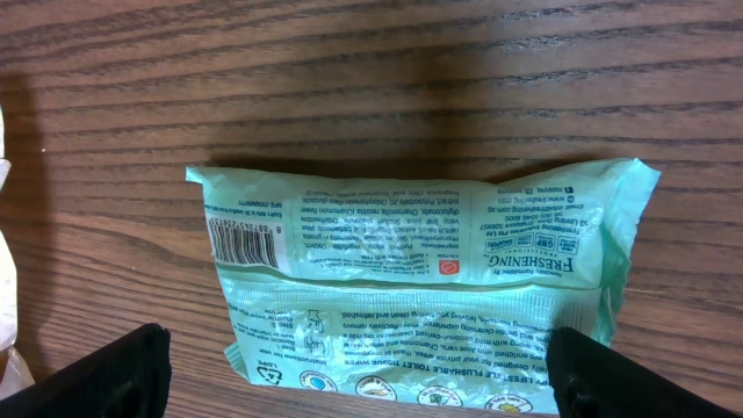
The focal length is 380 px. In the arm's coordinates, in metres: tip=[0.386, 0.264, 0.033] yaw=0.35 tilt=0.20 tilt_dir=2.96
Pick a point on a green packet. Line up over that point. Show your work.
Green packet: at (403, 283)
Going straight down, the gripper lands at: (375, 314)
Gap right in the image ≈ 0.008 m
Gap up in the image ≈ 0.010 m
Image right, in the arm's axes = (cos(yaw), sin(yaw)) = (cos(0.35), sin(0.35)) = (0.939, 0.343)
Image up, in the arm's axes = (-sin(yaw), cos(yaw)) = (-0.343, 0.939)
Move = gap right * image right + gap up * image up = 0.008 * (0.939, 0.343) + 0.010 * (-0.343, 0.939) = (0.004, 0.012) m
Target = tip + move = (0.386, 0.264) + (0.004, 0.012) = (0.390, 0.276) m
Distance to move = sqrt(0.004^2 + 0.012^2) = 0.013 m
Lined up before moving (within 0.02 m)? 0.013 < 0.02, so yes
